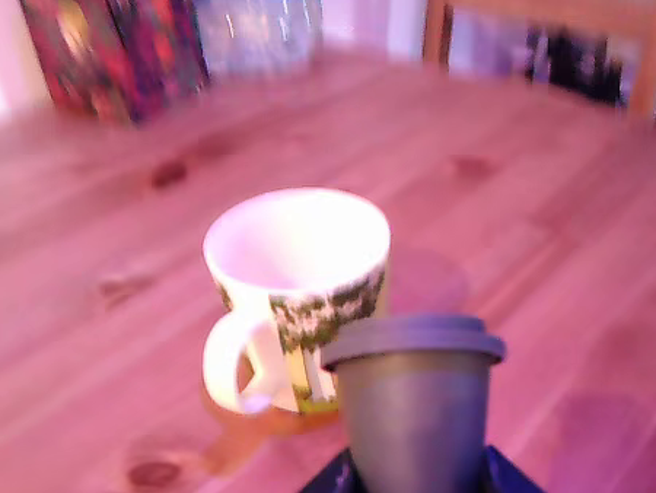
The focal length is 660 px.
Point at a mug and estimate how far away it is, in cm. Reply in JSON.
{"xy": [295, 258], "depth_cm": 33.1}
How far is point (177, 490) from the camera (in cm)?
28.7
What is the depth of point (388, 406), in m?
0.109
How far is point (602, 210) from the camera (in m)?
0.447
